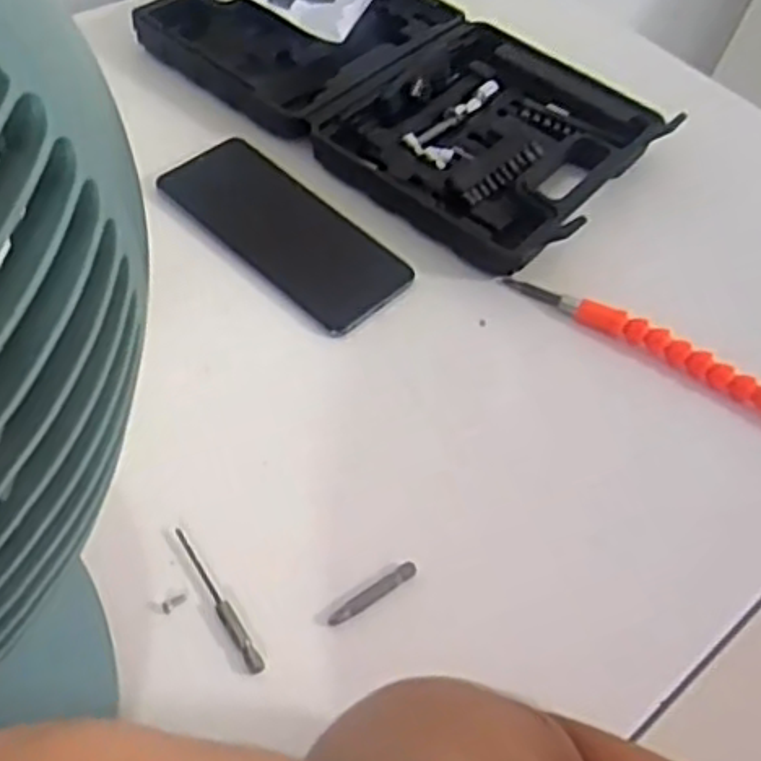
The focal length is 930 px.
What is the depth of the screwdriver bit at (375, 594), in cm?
42.8
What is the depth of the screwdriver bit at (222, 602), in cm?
41.9
